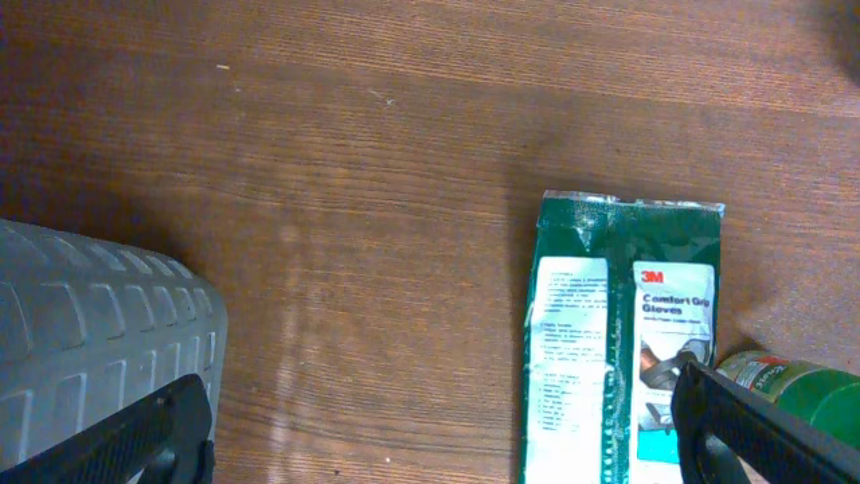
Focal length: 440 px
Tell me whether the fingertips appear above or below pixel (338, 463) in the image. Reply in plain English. In the image, the fingertips are above pixel (338, 463).
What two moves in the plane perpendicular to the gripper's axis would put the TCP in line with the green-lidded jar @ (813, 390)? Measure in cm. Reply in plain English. The gripper should go 20.6 cm to the right and 10.1 cm down.
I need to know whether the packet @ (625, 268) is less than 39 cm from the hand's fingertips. yep
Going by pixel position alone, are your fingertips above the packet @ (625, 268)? Nope.
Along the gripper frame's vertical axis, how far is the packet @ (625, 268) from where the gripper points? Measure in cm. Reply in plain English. The TCP, moving up or down in the gripper's own frame to center on the packet @ (625, 268), needs to go 7.6 cm down.
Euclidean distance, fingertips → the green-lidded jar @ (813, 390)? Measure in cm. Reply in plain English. Distance from the fingertips to the green-lidded jar @ (813, 390): 25.1 cm.
